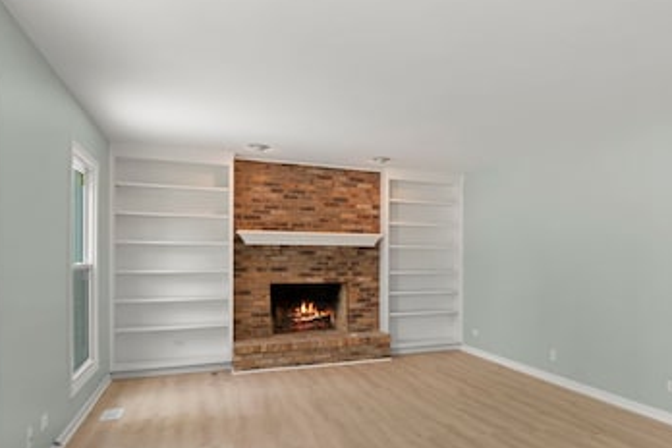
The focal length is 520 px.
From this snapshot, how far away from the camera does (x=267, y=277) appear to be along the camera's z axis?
21.6ft

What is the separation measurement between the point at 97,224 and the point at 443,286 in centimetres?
413

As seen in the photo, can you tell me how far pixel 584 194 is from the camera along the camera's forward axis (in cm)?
470

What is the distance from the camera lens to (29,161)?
3.22 m

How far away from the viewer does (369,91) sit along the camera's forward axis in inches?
148

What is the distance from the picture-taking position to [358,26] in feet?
8.99

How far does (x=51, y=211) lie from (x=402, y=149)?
3.29m

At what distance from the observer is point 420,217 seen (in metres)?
7.14

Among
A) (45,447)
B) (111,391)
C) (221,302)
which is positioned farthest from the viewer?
(221,302)

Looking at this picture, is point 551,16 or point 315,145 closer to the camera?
point 551,16

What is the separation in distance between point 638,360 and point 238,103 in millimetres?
3836

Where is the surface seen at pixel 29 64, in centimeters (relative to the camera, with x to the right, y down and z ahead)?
(-160, -85, 329)

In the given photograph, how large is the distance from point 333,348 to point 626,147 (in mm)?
3904

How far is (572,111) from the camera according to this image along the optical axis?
12.8ft

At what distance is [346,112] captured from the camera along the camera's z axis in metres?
4.34

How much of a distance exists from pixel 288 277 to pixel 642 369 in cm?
418

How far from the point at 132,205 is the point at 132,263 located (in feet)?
2.08

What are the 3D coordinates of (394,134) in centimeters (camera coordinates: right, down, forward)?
(60, -84, 498)

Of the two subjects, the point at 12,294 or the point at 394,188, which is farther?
the point at 394,188

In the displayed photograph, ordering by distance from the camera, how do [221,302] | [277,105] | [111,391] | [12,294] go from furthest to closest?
[221,302] > [111,391] > [277,105] > [12,294]

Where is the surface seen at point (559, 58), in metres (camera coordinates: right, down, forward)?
(1.32, -0.97, 2.93)

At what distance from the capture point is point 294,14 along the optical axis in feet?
8.80
